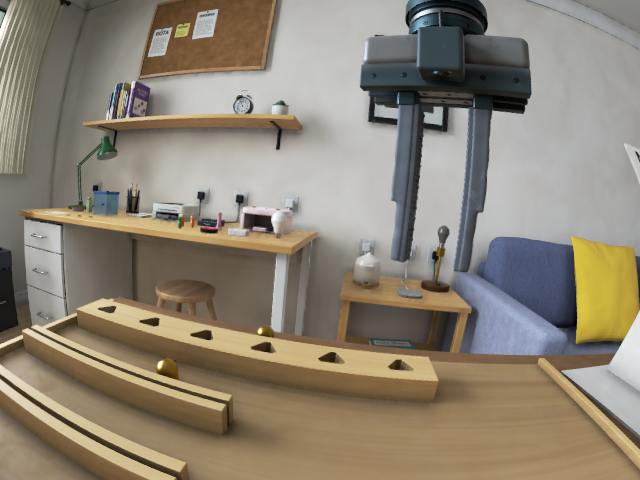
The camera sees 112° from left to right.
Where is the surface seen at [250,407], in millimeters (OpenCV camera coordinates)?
(-51, 124, 217)

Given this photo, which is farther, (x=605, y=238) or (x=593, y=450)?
(x=605, y=238)

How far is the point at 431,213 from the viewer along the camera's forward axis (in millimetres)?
1630

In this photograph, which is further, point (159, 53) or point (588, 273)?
point (159, 53)

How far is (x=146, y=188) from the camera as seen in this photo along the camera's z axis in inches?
71.59

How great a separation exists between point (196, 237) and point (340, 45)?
50.67 inches

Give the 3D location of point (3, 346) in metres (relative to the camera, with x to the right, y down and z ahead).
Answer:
(-0.284, 0.096, 0.184)

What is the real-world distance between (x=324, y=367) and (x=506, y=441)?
15.7cm

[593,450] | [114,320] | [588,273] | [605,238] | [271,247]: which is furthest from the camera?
[605,238]

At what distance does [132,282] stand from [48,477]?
6.928ft

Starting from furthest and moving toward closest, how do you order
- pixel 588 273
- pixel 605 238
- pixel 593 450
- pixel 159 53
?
1. pixel 159 53
2. pixel 605 238
3. pixel 588 273
4. pixel 593 450

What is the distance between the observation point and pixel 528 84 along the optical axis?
0.175m

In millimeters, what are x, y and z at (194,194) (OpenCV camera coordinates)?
(-722, -262, 1780)

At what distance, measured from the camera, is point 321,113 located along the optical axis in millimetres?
1644

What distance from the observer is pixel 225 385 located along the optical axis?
24.1 centimetres

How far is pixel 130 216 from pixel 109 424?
62.69 inches

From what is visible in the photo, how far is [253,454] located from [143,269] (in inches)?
79.85

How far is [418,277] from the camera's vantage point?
5.490 ft

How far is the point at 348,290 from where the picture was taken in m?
1.332

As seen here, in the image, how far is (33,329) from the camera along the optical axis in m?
0.211

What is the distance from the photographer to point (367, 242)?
1.679m

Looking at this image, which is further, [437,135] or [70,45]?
[70,45]

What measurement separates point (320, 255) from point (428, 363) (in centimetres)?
146.0
